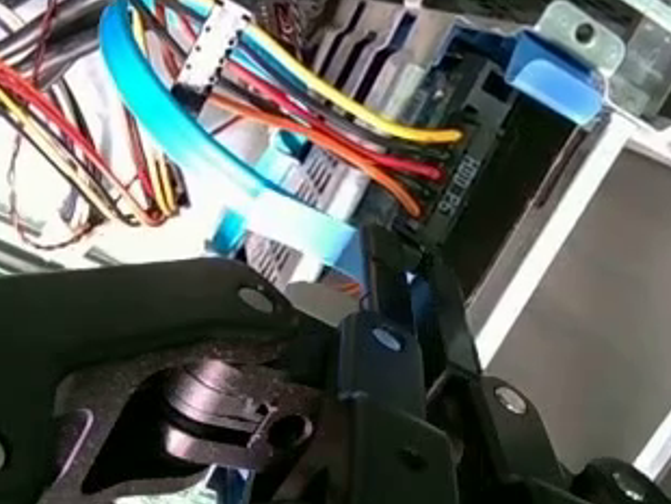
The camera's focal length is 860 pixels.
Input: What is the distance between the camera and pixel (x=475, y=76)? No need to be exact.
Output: I'd estimate 16 cm.
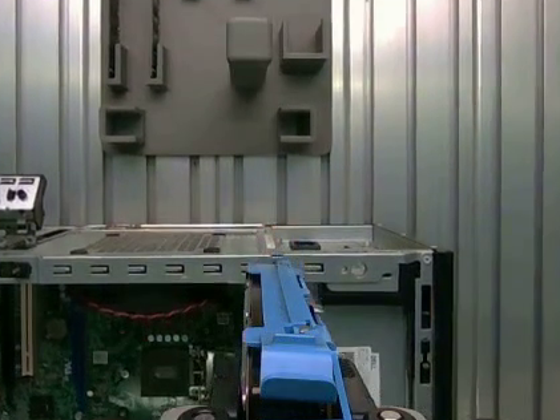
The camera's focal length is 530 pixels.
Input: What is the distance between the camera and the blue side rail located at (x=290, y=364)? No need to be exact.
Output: I'd estimate 12 cm.
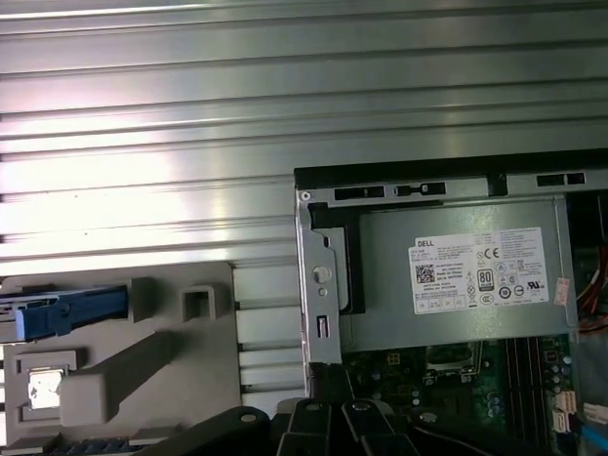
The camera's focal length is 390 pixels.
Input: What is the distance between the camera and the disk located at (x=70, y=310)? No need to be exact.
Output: I'd estimate 24 cm.
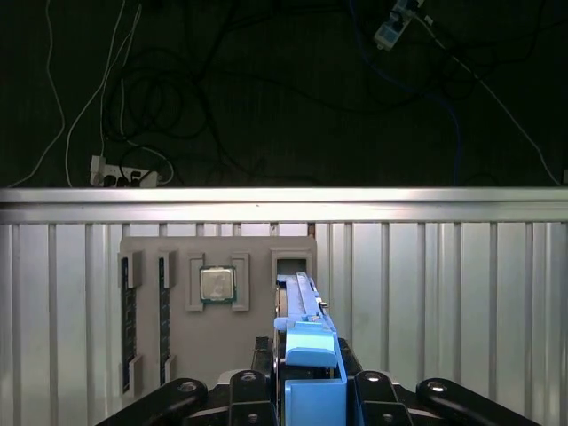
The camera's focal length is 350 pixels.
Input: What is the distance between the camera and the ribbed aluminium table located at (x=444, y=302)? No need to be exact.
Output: I'd estimate 38 cm.
